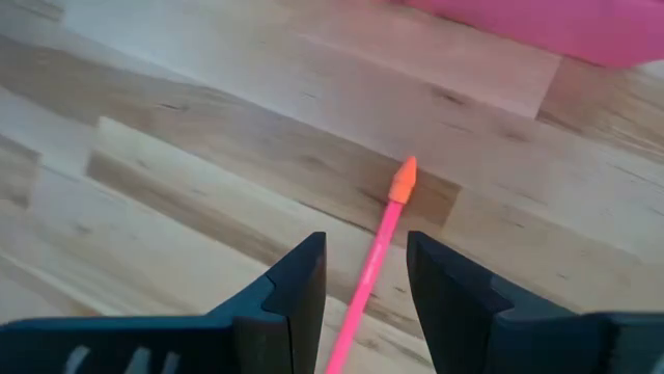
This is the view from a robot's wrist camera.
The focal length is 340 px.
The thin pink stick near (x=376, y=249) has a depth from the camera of 7.4 inches.
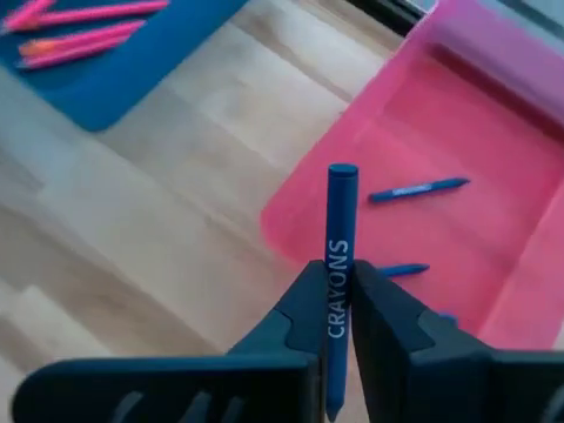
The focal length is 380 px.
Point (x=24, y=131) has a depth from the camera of 12.5 inches.
